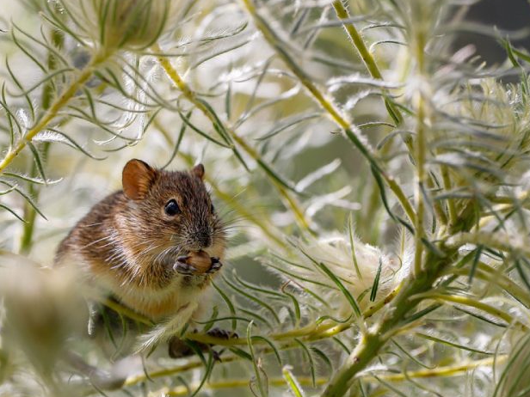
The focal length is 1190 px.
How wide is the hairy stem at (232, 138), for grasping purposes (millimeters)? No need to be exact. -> 5 mm
